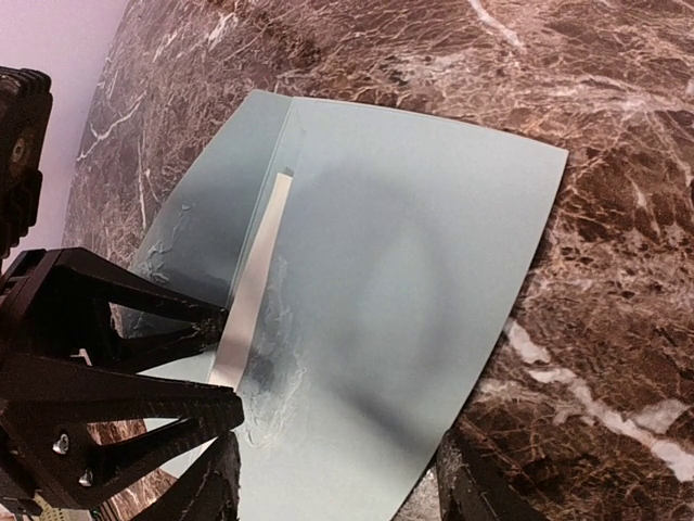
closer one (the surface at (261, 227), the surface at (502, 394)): The surface at (502, 394).
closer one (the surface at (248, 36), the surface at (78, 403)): The surface at (78, 403).
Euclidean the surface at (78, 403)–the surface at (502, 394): 11.6 centimetres.
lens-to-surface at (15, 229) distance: 8.9 centimetres.
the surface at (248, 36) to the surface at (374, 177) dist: 12.8 centimetres.
